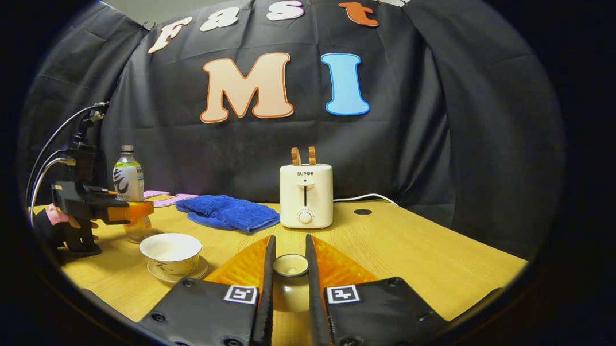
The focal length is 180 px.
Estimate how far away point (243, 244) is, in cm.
34.4
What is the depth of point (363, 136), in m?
0.679
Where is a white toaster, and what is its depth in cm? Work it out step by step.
Pixel: (306, 179)
Endpoints: (280, 196), (332, 195)
Apparent size = sqrt((332 - 280)^2 + (196 - 195)^2) = 52 px
Physical size ≈ 13.0 cm
Distance = focal length * physical size / apparent size = 180 * 13.0 / 52 = 45.0 cm
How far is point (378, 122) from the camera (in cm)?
66.9
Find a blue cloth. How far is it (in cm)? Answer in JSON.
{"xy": [219, 211], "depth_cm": 49.4}
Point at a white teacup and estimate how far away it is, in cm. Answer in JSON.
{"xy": [170, 249], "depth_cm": 19.9}
